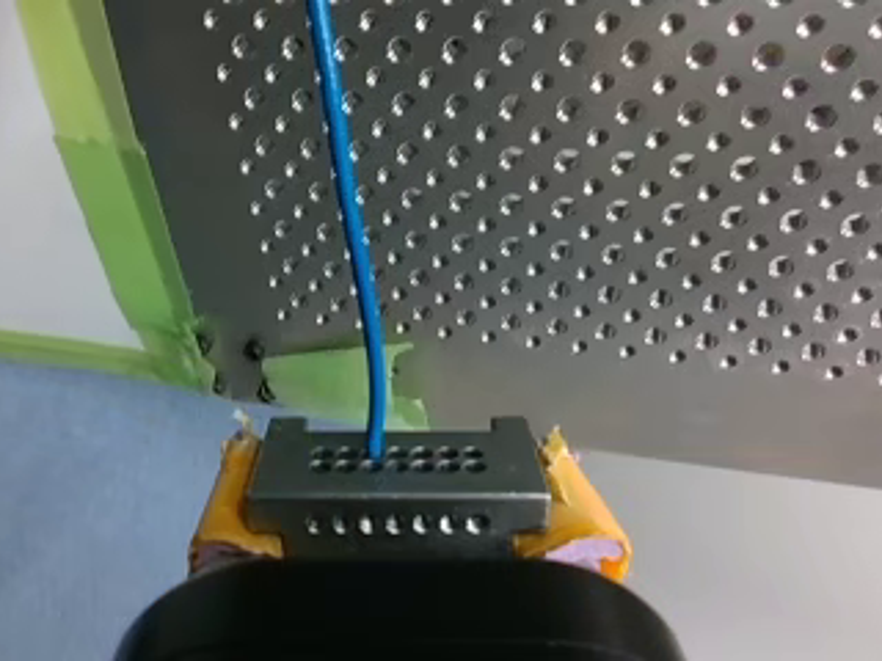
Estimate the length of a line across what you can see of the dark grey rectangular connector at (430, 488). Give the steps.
True size ~ 4.1 cm
Edges: (249, 488), (547, 488)
Size in pixels = 547 - 249 = 298 px
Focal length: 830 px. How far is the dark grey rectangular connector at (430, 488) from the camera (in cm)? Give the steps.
Depth = focal length * true size / size in pixels = 830 * 4.1 / 298 = 11.4 cm
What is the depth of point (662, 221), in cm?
31.3
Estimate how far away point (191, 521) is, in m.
0.571
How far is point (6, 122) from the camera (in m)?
0.369
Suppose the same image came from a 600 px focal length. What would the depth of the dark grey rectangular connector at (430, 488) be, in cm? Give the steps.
Depth = focal length * true size / size in pixels = 600 * 4.1 / 298 = 8.3 cm
